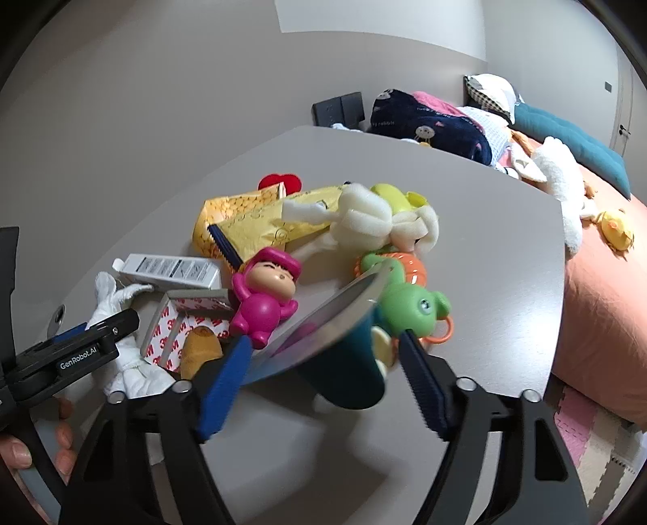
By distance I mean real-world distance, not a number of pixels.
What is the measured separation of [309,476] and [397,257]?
0.143 m

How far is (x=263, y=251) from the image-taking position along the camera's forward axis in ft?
0.515

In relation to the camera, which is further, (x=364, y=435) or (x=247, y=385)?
(x=247, y=385)

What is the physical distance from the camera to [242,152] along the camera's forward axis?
396mm

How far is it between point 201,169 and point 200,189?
52 millimetres

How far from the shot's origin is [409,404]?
119 mm

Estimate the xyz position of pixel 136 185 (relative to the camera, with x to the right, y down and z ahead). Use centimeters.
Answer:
(-28.2, -12.9, 27.7)

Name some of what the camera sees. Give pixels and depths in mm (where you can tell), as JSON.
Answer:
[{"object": "yellow wrapper", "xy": [251, 226], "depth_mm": 170}, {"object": "white foam toy", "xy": [364, 226], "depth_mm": 164}, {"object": "teal paper cup", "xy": [344, 376], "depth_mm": 95}, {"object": "bed", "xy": [599, 263]}, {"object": "green frog", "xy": [413, 307], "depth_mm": 120}]

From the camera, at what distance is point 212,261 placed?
0.174m

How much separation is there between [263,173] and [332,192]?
157 mm

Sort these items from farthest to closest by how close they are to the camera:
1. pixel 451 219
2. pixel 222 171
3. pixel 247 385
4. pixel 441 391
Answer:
1. pixel 222 171
2. pixel 451 219
3. pixel 247 385
4. pixel 441 391

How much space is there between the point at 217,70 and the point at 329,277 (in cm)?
38.0

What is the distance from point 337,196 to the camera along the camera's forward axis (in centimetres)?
20.9

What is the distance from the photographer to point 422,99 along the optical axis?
0.474m

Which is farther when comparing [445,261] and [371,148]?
[371,148]

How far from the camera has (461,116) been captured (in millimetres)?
431

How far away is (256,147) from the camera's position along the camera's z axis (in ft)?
1.334

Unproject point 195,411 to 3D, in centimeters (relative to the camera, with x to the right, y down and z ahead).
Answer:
(-4.1, 4.5, 6.2)
